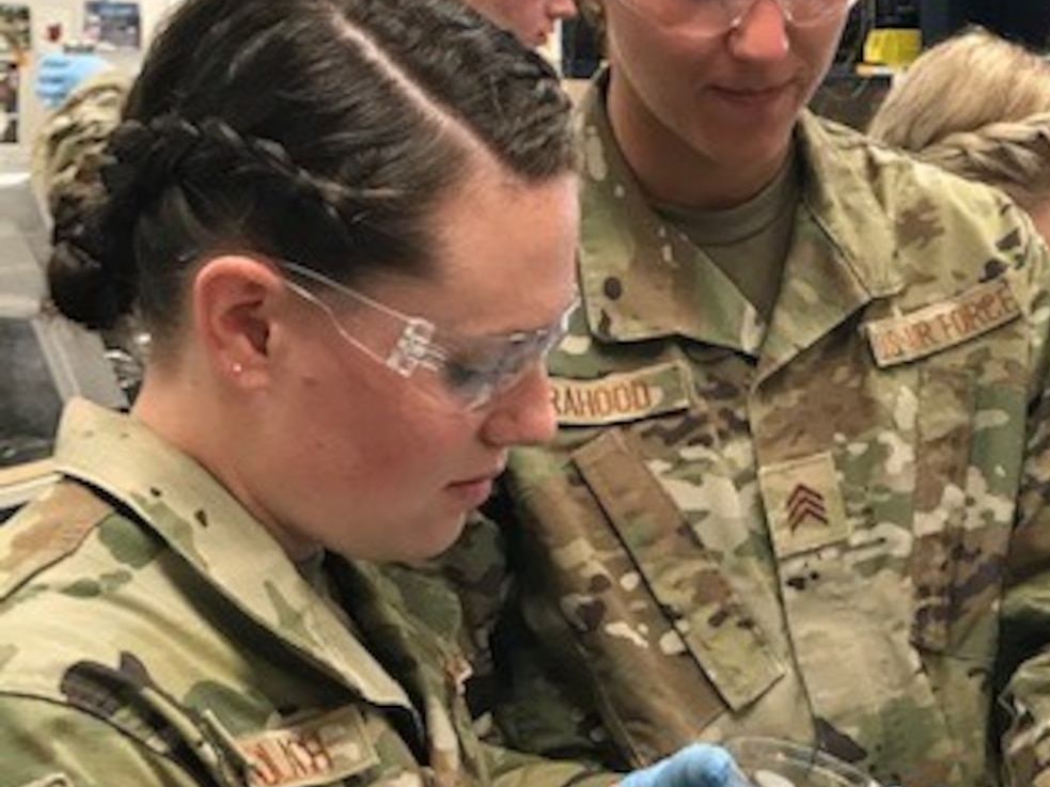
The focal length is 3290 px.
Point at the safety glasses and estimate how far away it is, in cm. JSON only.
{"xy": [427, 343], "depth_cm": 138.5}
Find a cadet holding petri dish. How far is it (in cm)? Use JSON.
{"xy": [803, 471], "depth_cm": 174.0}
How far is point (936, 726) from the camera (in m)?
1.745
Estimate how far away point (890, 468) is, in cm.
175.0
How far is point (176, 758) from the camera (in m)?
1.293
